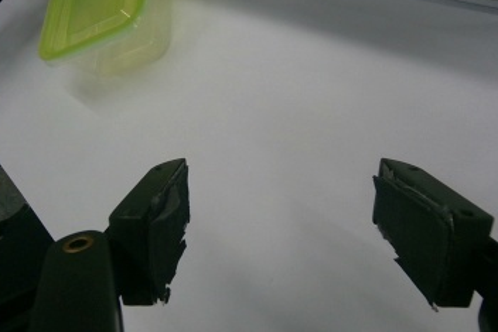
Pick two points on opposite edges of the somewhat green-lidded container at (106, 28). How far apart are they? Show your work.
True span ≈ 10.7 cm
Edge pixels: (41, 33), (169, 33)
Apparent span = 169 - 41 = 128 px
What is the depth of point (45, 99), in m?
0.311
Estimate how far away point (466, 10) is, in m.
0.186
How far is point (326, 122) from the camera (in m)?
0.197
